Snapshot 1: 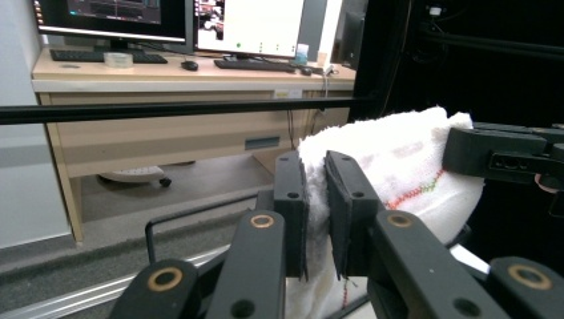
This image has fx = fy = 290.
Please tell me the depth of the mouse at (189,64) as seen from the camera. 132.7cm
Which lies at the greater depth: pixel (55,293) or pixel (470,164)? pixel (55,293)
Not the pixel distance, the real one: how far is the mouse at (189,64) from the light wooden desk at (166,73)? 16.2cm
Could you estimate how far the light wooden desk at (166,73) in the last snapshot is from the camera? 119.8cm
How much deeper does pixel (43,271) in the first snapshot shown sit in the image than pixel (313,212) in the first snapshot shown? 103.8cm
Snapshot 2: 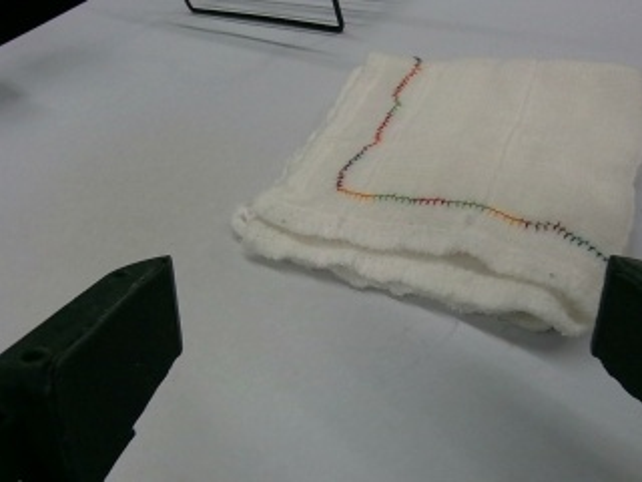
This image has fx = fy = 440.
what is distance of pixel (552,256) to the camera 13.8cm
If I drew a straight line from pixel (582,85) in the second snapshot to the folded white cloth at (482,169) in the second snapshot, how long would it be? 6.9cm
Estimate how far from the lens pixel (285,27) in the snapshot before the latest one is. 167.1cm
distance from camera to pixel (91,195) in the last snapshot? 26.5cm
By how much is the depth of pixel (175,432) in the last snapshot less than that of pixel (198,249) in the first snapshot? 120.5cm
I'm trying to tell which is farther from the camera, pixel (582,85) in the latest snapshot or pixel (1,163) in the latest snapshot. pixel (1,163) in the latest snapshot
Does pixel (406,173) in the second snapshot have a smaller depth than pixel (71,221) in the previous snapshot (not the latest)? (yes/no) yes
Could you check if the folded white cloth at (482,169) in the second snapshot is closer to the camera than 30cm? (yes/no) yes
